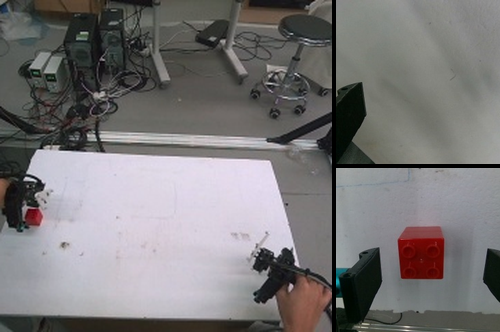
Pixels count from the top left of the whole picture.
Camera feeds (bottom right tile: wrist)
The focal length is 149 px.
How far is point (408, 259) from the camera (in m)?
0.104
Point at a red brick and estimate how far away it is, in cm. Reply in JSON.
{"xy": [421, 252], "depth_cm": 10.2}
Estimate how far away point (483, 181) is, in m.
0.120
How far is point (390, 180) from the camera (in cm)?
12.4
